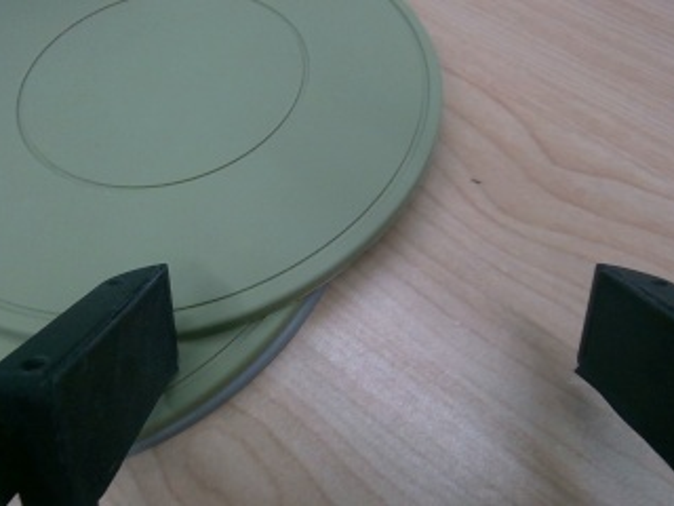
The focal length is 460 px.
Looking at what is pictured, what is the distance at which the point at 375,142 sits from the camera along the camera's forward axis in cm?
12.1

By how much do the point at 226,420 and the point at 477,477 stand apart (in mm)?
55

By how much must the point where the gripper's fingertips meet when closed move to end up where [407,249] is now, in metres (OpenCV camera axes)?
(0.010, -0.007, 0.009)

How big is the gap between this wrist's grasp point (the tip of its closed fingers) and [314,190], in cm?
2.7

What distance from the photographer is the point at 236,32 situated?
0.439ft

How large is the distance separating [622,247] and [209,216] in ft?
0.354

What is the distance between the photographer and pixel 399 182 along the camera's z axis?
11.5cm

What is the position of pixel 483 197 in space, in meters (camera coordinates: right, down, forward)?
(0.041, -0.016, 0.129)

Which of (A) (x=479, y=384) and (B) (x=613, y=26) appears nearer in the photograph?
(A) (x=479, y=384)

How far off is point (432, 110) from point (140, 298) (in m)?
0.082

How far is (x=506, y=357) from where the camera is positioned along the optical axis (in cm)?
10.8

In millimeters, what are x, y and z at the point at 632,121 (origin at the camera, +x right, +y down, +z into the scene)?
(92, -41, 141)

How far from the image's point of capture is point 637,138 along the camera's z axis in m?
0.138

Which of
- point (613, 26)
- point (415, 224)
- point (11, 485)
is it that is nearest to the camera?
point (11, 485)

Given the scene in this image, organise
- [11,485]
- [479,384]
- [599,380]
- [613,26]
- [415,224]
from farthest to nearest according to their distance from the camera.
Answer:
1. [613,26]
2. [415,224]
3. [479,384]
4. [599,380]
5. [11,485]

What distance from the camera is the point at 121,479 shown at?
3.83 inches

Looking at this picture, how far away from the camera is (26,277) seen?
0.103 m

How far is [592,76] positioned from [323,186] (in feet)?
0.341

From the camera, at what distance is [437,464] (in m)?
0.097

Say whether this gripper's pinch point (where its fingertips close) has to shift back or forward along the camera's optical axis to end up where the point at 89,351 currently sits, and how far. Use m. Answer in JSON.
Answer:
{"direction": "back", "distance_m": 0.053}

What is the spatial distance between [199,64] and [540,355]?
0.117 meters

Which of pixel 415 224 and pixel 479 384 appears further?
pixel 415 224

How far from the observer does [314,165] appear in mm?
119

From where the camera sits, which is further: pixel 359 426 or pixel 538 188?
pixel 538 188

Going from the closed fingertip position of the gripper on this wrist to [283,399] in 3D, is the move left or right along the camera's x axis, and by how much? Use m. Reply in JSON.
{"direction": "left", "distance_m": 0.021}

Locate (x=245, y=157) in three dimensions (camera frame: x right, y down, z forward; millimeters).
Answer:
(-24, -25, 121)

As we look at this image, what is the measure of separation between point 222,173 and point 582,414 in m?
0.103
